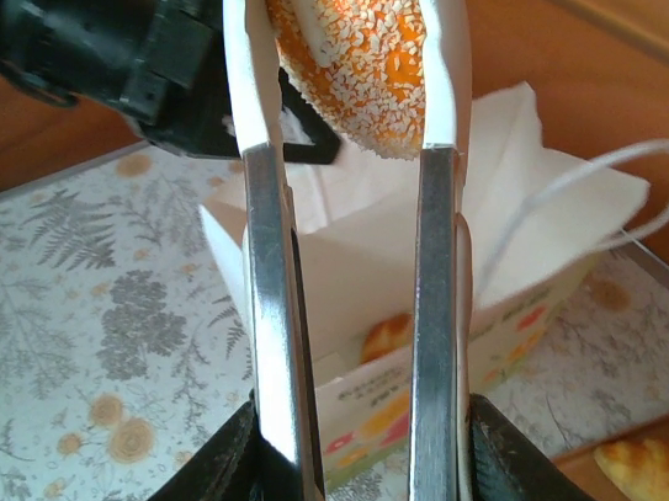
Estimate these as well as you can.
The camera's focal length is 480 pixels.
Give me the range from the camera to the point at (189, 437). roughly 0.43 m
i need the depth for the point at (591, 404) roughly 0.43 m
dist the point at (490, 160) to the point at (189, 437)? roughly 0.35 m
